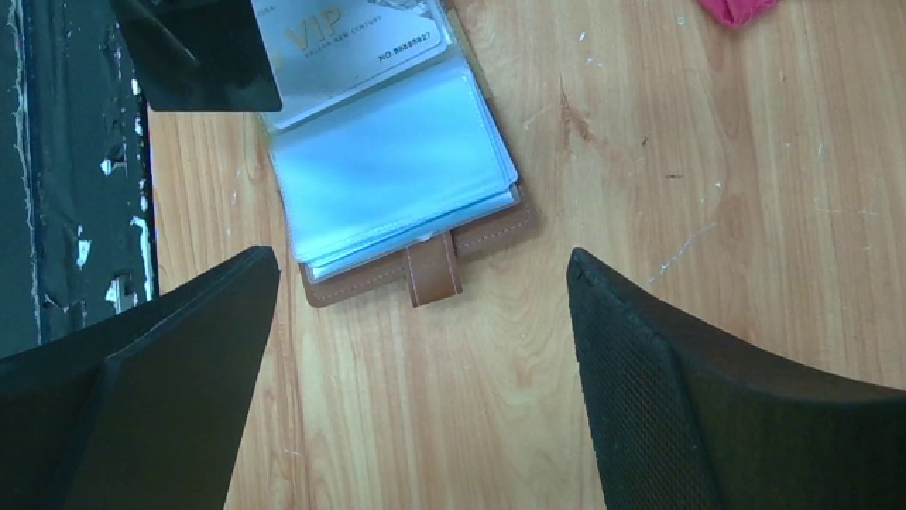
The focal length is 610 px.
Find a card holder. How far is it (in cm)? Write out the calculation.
Position in the image: (342, 225)
Endpoints: (271, 154), (482, 72)
Size in pixels = √((482 - 271)² + (154 - 72)²) = 226 px
Actual size ≈ 9.9 cm
Distance from the camera = focal length × actual size / size in pixels = 610 × 9.9 / 226 = 26.7 cm
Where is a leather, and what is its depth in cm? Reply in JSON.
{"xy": [425, 263], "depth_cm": 24.6}
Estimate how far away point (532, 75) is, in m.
0.262
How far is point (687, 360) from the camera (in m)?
0.080
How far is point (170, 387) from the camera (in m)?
0.093
